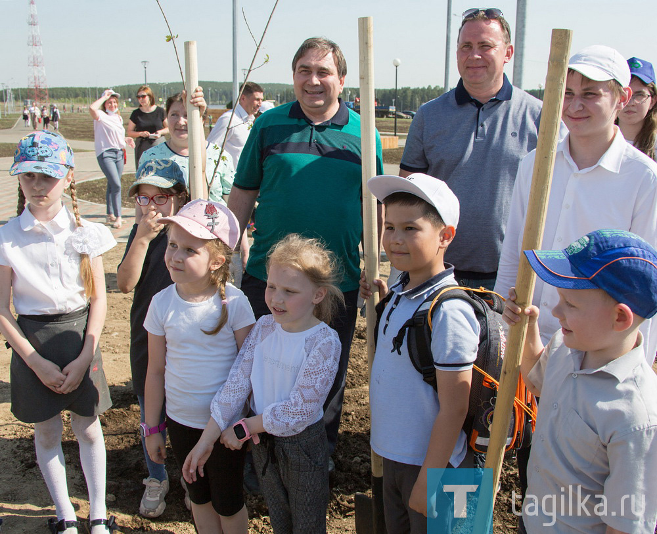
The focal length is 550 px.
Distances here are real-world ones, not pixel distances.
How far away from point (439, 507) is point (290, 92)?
68.8 m

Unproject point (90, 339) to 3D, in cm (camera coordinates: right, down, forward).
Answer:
(-112, 34, 260)

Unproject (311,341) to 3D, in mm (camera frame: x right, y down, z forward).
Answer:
(-64, 287, 2113)

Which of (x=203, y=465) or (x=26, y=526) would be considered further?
(x=26, y=526)

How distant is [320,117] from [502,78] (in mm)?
970

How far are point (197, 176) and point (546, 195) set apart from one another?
4.87 feet

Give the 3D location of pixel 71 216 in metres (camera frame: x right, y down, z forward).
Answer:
(-1.25, -0.25, 2.68)

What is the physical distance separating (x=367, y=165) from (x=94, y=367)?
1.62m

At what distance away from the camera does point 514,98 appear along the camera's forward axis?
286 cm

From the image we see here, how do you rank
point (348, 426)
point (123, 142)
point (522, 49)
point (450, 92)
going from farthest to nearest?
point (123, 142)
point (522, 49)
point (348, 426)
point (450, 92)

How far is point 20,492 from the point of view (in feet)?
9.95

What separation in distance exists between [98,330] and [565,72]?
226 cm

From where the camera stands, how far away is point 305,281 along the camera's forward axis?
2133 mm

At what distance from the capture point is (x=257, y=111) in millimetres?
7430

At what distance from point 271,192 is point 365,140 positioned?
25.6 inches

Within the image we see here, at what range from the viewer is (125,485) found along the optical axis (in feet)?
10.2

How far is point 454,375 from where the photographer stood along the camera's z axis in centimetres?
179

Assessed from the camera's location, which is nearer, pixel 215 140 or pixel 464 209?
pixel 464 209

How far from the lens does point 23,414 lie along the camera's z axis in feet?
8.30

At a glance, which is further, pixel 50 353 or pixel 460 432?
pixel 50 353

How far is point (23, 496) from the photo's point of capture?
2998mm

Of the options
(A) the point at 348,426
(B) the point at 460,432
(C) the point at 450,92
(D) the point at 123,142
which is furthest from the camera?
(D) the point at 123,142

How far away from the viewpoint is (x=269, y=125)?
2.86 meters
